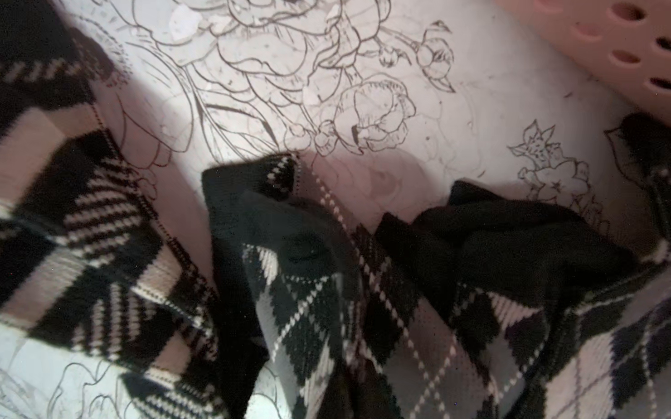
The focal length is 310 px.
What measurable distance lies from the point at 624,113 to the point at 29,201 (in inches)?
7.94

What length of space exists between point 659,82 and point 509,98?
0.043 meters

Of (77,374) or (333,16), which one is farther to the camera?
(77,374)

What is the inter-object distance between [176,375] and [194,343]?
0.44 inches

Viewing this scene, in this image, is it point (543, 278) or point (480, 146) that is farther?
point (480, 146)

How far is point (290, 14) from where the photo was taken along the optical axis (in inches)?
4.61

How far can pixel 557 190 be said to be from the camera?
0.397ft

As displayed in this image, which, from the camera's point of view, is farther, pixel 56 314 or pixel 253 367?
pixel 253 367

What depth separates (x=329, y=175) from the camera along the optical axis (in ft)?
0.420

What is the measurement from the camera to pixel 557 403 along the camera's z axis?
0.342 ft

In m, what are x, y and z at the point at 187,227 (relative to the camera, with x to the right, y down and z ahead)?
(-0.065, 0.007, 0.138)

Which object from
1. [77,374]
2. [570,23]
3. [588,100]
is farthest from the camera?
[77,374]

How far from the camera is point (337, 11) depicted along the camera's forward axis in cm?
11.5

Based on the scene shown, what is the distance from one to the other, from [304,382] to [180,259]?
69 mm

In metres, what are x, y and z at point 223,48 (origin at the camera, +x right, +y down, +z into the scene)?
(-0.044, -0.059, 0.122)

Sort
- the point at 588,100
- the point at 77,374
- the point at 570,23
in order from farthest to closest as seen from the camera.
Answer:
the point at 77,374, the point at 588,100, the point at 570,23

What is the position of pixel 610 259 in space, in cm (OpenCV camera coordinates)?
(8.8, 1.5, 9.3)

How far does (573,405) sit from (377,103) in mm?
127

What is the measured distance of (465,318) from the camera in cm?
10.2

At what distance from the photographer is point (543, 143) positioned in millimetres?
118

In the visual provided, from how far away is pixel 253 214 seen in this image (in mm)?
116

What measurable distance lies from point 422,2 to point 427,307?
0.104m

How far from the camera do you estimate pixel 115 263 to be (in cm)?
10.4
